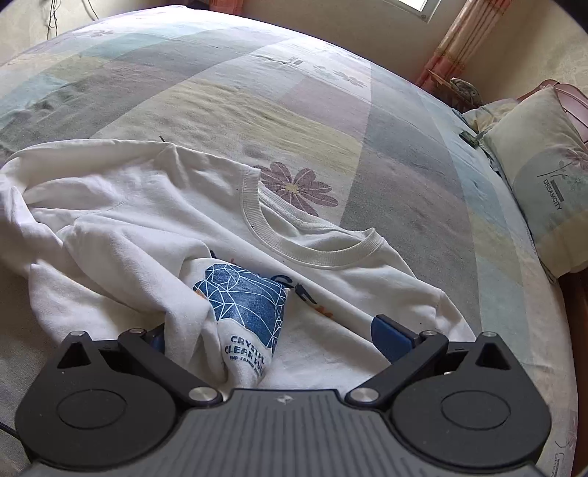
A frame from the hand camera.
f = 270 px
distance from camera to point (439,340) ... 78 mm
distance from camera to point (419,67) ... 1575 mm
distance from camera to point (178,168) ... 185 mm
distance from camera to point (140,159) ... 185 mm
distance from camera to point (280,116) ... 329 mm
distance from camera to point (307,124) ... 337 mm
